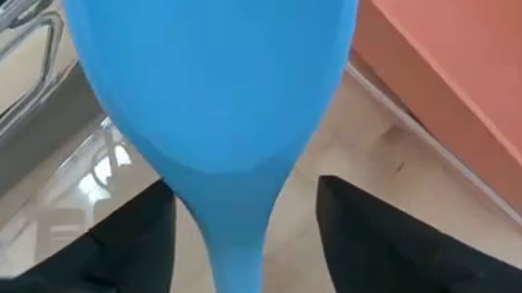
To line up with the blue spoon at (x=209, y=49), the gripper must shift left.
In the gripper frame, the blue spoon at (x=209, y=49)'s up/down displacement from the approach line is 40 mm up.
